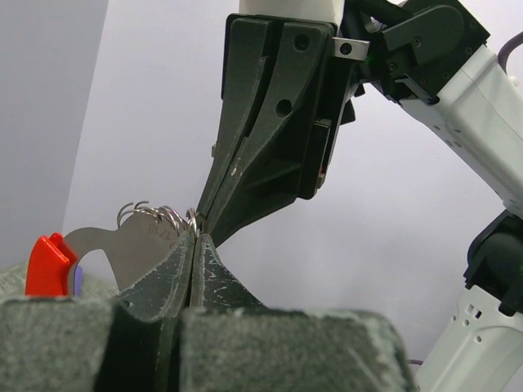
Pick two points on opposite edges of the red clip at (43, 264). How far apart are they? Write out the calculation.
Physical span ≈ 2.1 cm
Opposite edges: (29, 262), (69, 269)
Apparent span = √((69 - 29)² + (269 - 262)²) = 41 px
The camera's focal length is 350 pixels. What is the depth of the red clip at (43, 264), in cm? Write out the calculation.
Depth = focal length × physical span / apparent span = 350 × 2.1 / 41 = 17.9 cm
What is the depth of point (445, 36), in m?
0.233
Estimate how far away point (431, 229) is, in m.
0.611
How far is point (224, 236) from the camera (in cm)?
18.1
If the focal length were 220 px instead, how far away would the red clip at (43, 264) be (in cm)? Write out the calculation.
Depth = focal length × physical span / apparent span = 220 × 2.1 / 41 = 11.3 cm
